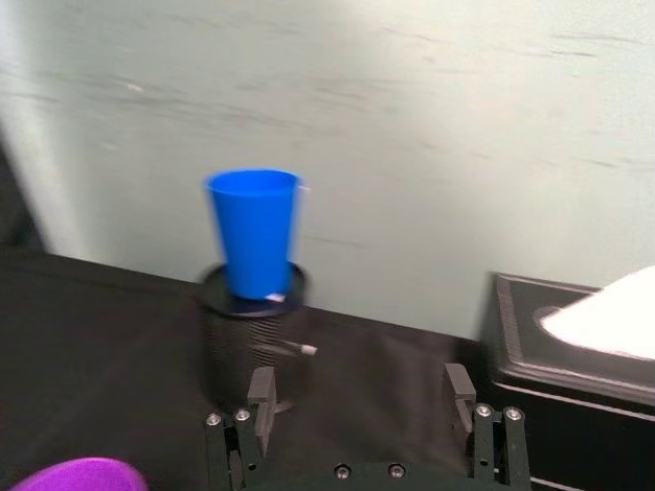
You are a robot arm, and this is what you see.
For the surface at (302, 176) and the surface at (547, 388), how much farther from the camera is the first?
The camera's distance to the surface at (302, 176) is greater than its distance to the surface at (547, 388) by 45.3 centimetres.

